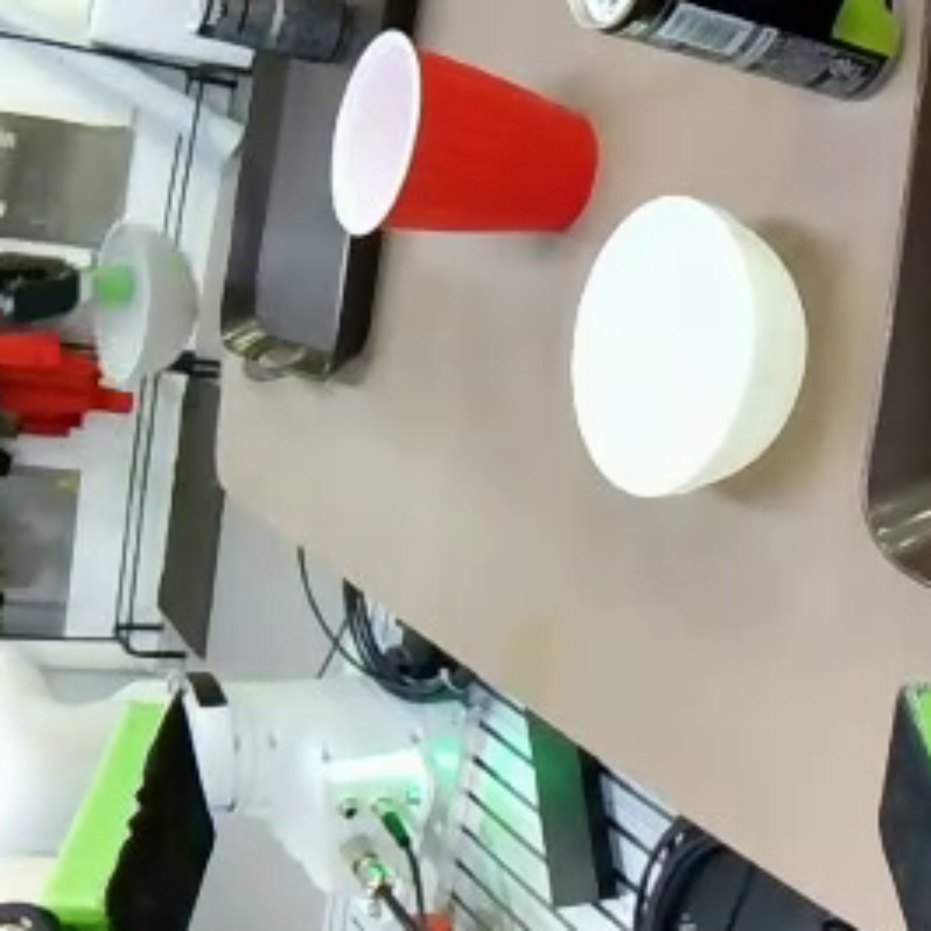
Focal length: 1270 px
[request] Versus the white bowl near column 691, row 344, is the red cup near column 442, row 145 further right or further left in the image?
a. right
b. left
[reply] b. left
[request] Does the red cup measure over 0.2 m across?
a. Yes
b. No
[reply] b. No
[request] Hey, in this wrist-cam shot, is the white bowl near column 691, row 344 down or up from the red cup?
a. up
b. down
[reply] b. down
